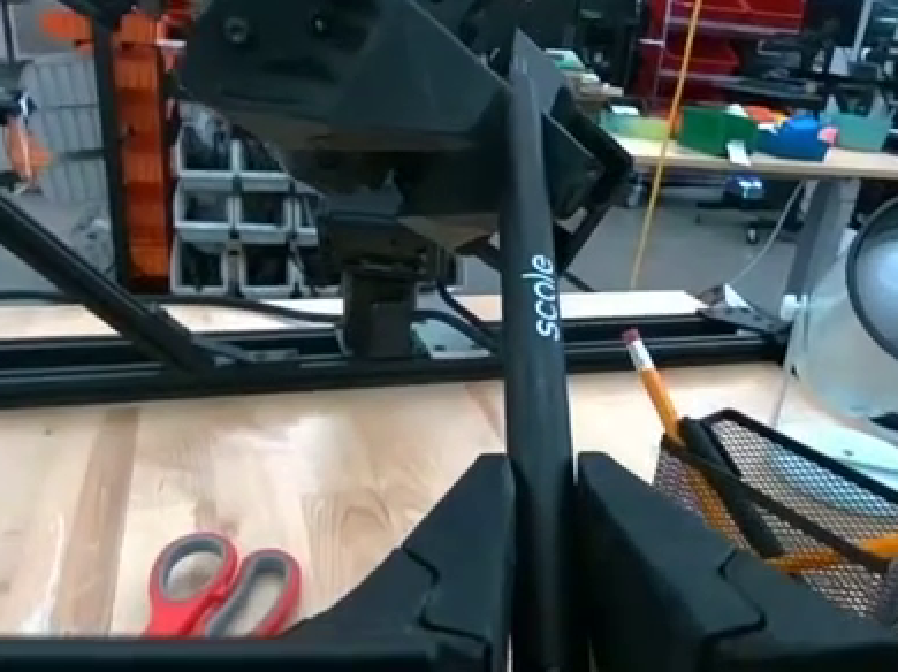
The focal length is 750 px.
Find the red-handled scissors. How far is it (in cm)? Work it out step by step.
Position in the image: (199, 615)
Endpoints: (148, 584), (300, 584)
Span in the image = 300 - 148 = 152 px
True span ≈ 6.8 cm
Distance from the camera = focal length * true span / span in the image = 750 * 6.8 / 152 = 33.6 cm
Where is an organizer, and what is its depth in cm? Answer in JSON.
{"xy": [869, 583], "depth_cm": 27.3}
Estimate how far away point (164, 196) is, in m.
2.07
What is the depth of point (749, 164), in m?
2.27
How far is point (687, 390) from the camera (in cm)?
60.3
